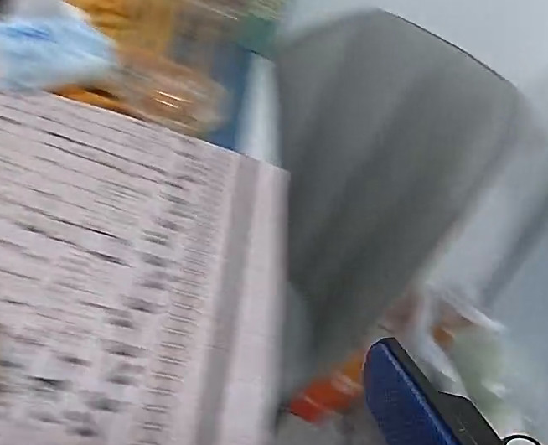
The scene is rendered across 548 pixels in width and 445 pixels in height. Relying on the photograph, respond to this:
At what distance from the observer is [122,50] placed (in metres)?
0.52

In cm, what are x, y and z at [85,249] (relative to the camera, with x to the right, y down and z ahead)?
(-12.5, 1.8, 32.7)

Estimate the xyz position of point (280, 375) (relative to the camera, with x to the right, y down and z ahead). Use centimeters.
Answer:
(1.5, 21.4, 70.7)

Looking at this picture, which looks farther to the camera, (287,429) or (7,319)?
(287,429)

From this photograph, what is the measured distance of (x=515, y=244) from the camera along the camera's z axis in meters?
1.15

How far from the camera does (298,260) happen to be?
0.89m

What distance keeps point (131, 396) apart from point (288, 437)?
99.2cm

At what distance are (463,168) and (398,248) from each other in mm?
134

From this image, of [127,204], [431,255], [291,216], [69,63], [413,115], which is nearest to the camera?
[127,204]

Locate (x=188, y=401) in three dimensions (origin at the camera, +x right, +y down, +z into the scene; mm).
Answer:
(-44, 98, 268)

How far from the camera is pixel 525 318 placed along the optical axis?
41.81 inches

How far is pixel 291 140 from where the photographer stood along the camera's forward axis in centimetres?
88.5

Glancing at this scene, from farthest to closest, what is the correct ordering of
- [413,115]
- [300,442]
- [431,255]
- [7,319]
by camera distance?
[300,442] > [413,115] > [431,255] > [7,319]

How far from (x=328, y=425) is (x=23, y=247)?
108.8 cm

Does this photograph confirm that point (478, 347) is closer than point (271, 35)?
No

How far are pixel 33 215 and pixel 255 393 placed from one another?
19.3 cm

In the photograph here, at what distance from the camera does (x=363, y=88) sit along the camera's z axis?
819mm

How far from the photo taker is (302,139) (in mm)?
879

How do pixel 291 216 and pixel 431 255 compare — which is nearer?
pixel 431 255

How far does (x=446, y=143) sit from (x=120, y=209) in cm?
46.0

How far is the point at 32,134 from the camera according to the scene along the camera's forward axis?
0.41m

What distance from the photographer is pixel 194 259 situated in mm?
365

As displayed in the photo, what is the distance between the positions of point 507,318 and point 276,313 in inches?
37.79
